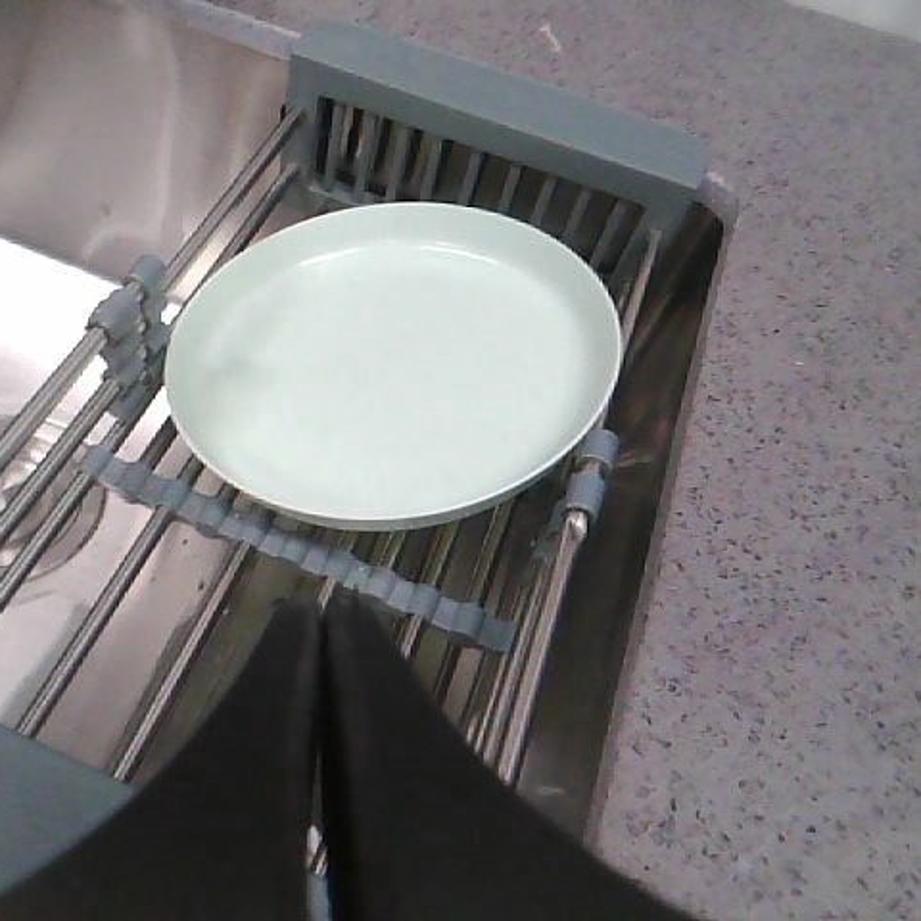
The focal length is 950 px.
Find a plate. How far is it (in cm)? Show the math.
Pixel: (386, 365)
Edges: (168, 390), (620, 340)
Apparent size = sqrt((620 - 168)^2 + (390 - 340)^2) = 455 px
Physical size ≈ 17.7 cm
Depth = focal length * physical size / apparent size = 950 * 17.7 / 455 = 37.0 cm
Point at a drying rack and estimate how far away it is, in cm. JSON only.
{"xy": [390, 119], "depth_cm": 44.2}
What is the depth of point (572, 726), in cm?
26.3
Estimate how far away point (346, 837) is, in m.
0.081
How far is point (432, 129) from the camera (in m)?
0.436
